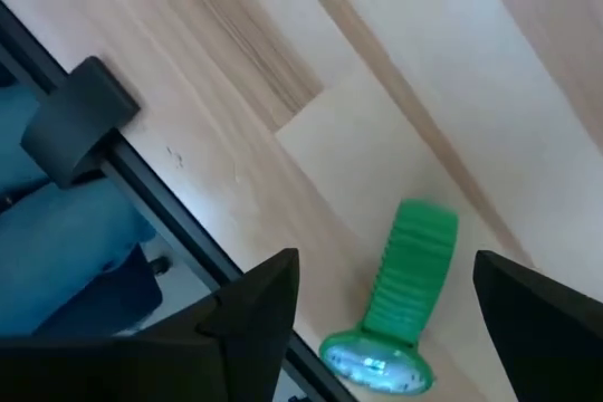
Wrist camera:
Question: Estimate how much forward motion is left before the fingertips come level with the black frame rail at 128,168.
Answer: about 5.5 centimetres

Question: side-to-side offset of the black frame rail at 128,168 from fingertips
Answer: left by 10.7 centimetres

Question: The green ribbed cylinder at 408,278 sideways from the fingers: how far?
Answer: right by 0.7 centimetres

